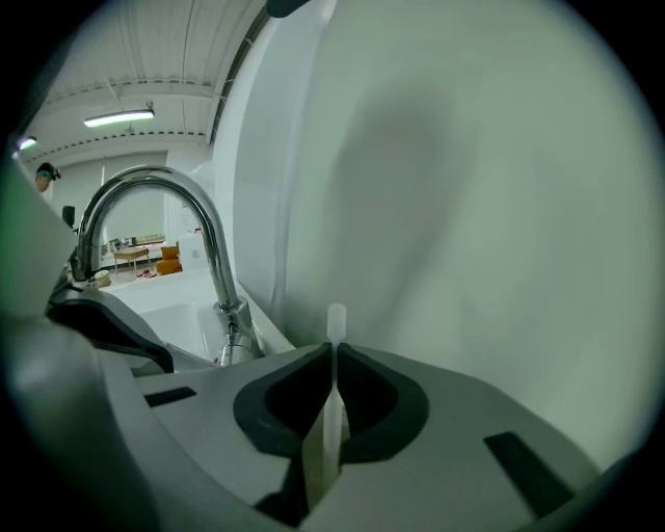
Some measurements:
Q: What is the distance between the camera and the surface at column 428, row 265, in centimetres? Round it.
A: Roughly 19 centimetres from the viewpoint.
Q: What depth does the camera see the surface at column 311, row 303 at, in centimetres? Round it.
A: I'd estimate 40 centimetres.
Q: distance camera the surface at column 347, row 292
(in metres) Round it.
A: 0.31 metres from the camera.
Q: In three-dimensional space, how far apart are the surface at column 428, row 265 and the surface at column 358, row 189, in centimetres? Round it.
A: ~17 centimetres
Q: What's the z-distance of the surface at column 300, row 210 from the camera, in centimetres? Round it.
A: Roughly 38 centimetres.
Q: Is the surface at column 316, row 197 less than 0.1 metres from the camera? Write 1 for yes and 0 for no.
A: 0
